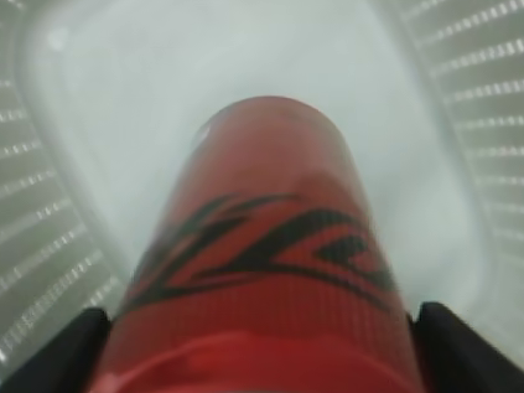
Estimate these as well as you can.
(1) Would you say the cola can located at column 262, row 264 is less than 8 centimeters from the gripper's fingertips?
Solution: yes
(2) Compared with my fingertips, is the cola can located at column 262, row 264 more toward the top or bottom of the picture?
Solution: top
